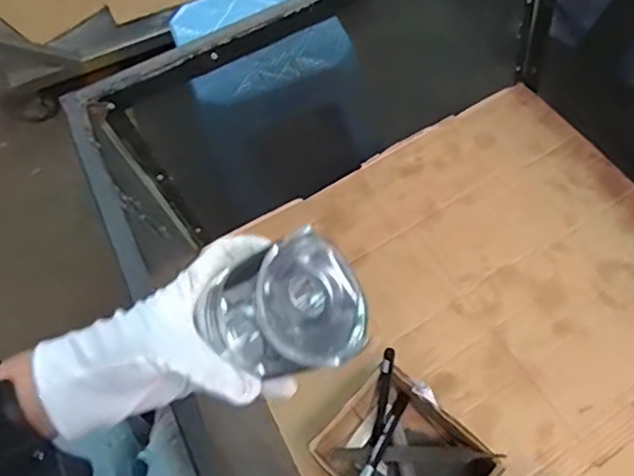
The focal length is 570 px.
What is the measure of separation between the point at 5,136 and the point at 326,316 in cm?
149.3

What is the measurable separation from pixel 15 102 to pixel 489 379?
1.335 m

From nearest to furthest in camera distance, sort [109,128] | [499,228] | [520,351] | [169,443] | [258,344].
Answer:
[258,344] < [169,443] < [109,128] < [520,351] < [499,228]

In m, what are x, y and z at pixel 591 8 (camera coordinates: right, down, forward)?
(0.604, -0.506, 1.176)

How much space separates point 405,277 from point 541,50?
49.2 centimetres

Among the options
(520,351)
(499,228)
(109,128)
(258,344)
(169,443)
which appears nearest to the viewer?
(258,344)

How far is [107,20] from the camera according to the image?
1.539m

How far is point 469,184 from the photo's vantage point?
965 mm

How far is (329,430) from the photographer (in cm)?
72.4

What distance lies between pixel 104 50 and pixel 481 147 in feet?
3.220

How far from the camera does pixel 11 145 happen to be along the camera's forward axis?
1600 millimetres

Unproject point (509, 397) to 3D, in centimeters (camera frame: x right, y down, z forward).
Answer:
(27.1, 22.4, 78.3)

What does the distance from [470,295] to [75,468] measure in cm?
62.8

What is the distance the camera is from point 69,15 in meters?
1.743

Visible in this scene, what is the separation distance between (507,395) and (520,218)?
291 mm

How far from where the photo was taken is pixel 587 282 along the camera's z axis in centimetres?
83.7

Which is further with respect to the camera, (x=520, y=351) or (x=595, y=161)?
(x=595, y=161)

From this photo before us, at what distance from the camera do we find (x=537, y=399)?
2.536 ft

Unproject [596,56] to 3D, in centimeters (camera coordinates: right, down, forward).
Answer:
(64.0, -41.5, 122.6)

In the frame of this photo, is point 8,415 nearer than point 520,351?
Yes

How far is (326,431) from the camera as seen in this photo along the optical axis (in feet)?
2.372

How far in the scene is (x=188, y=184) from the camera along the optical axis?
3.461 feet

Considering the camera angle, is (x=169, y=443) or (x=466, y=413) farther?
(x=466, y=413)
